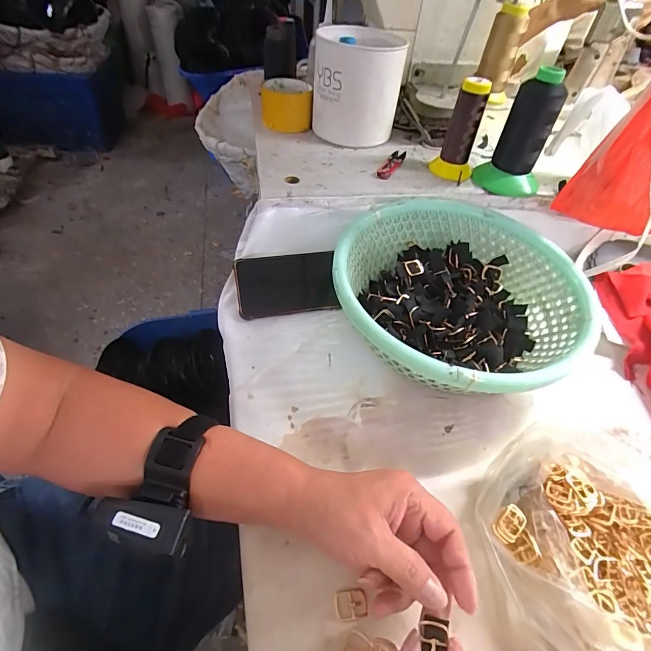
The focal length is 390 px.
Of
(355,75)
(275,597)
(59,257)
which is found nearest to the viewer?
(275,597)

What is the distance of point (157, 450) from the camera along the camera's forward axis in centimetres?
28.5

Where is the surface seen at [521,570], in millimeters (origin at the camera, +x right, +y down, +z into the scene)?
(147, 184, 289)

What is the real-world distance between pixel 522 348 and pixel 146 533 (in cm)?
39.5

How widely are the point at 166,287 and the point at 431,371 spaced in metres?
1.424

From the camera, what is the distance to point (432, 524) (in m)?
0.259

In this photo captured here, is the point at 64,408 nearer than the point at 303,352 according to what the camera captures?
Yes

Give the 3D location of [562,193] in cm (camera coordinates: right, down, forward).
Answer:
(29.7, -16.5, 48.2)

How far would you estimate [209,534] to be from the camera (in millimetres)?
438

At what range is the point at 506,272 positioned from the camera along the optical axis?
0.484 metres

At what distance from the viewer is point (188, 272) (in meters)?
1.576

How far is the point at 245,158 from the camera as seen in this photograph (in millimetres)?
942

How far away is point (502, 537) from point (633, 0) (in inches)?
33.94

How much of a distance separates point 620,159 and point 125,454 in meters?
0.560

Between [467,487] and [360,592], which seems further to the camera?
[467,487]

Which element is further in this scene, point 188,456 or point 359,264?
point 359,264

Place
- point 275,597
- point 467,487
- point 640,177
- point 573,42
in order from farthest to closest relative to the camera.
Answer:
1. point 573,42
2. point 640,177
3. point 467,487
4. point 275,597

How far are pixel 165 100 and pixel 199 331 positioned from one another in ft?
6.500

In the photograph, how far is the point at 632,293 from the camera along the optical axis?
0.479m

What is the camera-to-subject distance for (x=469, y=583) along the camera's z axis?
24.3 centimetres

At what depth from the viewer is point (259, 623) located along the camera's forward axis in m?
0.275

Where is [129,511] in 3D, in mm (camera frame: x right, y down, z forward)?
(-138, 131, 271)

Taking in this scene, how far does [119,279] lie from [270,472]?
4.972 ft
